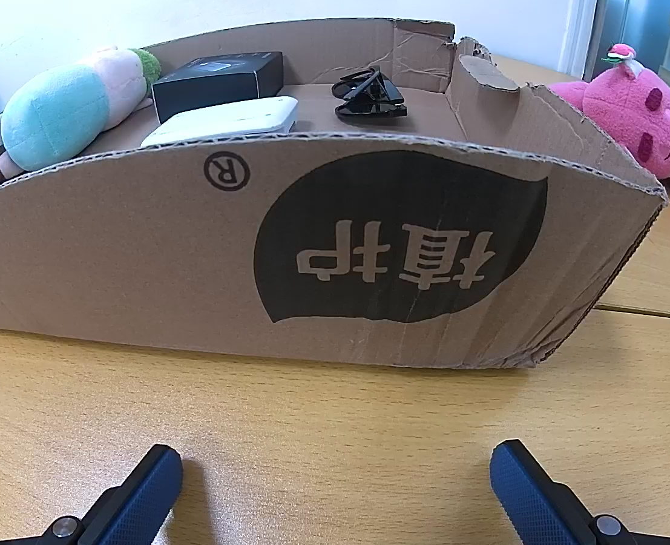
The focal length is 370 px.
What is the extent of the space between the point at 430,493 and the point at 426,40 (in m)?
0.342

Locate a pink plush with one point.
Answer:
(643, 119)

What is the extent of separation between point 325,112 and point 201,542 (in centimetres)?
28.0

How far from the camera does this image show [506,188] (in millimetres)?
72

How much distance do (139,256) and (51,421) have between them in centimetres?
9.9

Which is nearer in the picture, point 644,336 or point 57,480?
point 57,480

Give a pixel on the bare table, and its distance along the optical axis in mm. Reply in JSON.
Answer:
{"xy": [334, 401], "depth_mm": 130}

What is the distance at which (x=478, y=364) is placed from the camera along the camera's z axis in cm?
13.0

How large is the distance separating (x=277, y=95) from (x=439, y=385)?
11.00 inches

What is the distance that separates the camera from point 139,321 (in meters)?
0.123

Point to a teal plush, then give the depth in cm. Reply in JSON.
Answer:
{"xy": [52, 117], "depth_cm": 20.0}

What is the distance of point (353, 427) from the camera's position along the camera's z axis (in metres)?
0.123

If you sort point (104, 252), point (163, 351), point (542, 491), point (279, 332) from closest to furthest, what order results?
point (542, 491) → point (104, 252) → point (279, 332) → point (163, 351)

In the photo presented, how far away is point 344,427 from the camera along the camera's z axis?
0.404 ft

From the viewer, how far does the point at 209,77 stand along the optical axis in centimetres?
24.8

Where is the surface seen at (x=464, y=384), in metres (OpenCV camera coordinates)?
(0.050, 0.042, 0.134)

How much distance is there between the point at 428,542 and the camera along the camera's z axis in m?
0.093

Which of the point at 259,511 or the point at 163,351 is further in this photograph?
the point at 163,351

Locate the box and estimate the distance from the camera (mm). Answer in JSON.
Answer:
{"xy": [122, 255], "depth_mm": 97}

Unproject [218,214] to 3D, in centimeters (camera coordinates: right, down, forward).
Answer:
(-2.7, -1.4, 8.4)

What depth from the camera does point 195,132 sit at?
0.689 feet
